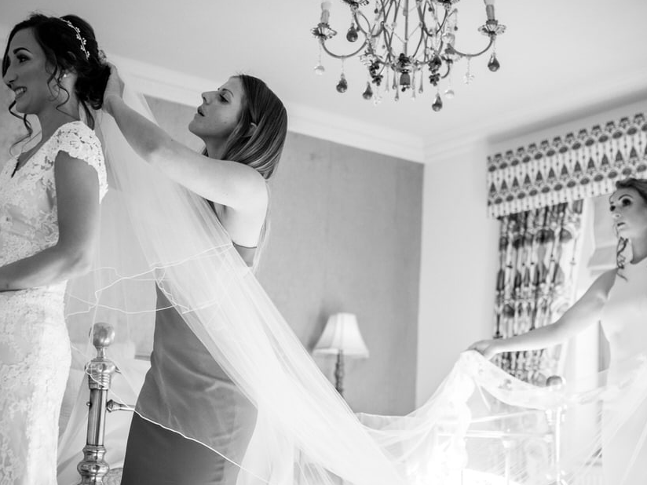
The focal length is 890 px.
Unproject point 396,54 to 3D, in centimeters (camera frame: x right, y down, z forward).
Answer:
(40, -102, 485)

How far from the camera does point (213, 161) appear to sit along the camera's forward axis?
181 centimetres

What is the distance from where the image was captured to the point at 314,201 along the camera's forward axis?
6296 millimetres

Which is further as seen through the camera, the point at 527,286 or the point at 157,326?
the point at 527,286

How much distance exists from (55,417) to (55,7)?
149 inches

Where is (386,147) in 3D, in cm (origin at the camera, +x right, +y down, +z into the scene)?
(47, -71, 667)

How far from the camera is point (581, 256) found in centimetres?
574

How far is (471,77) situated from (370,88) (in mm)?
478

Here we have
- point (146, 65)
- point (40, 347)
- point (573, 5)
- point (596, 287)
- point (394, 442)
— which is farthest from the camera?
point (146, 65)

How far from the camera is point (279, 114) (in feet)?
6.67

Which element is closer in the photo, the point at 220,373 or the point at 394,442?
the point at 220,373

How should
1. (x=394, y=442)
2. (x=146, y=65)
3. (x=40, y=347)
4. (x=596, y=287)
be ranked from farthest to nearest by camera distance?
(x=146, y=65)
(x=596, y=287)
(x=394, y=442)
(x=40, y=347)

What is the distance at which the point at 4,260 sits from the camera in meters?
1.76

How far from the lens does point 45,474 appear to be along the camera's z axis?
5.42ft

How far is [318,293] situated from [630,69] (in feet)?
8.16

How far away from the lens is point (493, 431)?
135 inches

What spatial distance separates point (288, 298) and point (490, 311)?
1.41 m

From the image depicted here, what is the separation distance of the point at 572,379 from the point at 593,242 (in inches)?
35.8

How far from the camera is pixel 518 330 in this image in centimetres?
582

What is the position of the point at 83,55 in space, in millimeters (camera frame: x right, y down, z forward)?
(-515, -402, 1912)

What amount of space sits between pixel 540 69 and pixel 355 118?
149 cm

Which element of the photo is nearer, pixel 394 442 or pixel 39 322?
pixel 39 322

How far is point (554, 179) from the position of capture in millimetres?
5837
